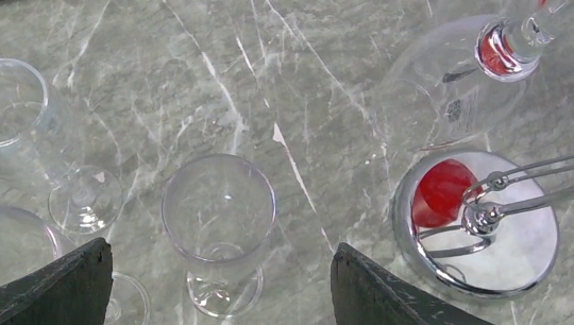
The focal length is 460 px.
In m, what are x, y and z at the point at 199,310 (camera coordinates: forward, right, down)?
(0.385, -0.076, 0.129)

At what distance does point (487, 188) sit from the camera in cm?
44.1

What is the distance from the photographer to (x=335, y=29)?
1.721 ft

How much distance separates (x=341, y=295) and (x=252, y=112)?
1.154 ft

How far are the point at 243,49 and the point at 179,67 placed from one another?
2.85 inches

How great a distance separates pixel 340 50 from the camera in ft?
1.686

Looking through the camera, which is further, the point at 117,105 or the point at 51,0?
the point at 51,0

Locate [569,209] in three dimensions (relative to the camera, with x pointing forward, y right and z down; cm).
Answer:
(46.9, 27.2, 4.7)

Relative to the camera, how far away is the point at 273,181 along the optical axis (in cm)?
44.6

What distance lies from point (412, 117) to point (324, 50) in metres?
0.118

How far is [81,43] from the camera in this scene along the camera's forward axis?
47.9 cm

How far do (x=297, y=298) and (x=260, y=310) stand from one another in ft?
0.110

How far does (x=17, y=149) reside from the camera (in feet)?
0.809

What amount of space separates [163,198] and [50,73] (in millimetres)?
186

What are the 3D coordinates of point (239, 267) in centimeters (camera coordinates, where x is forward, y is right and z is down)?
(40.1, -4.3, 9.3)

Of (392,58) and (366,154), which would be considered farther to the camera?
(392,58)

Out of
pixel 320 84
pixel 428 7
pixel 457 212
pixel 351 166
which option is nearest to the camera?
pixel 457 212

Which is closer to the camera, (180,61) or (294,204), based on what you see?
(294,204)

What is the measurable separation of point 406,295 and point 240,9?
18.63 inches

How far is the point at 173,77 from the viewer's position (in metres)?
0.476

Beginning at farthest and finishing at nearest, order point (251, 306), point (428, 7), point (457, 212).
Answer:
point (428, 7) → point (457, 212) → point (251, 306)

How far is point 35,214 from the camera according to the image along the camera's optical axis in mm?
399

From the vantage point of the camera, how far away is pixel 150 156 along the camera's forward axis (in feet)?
1.436
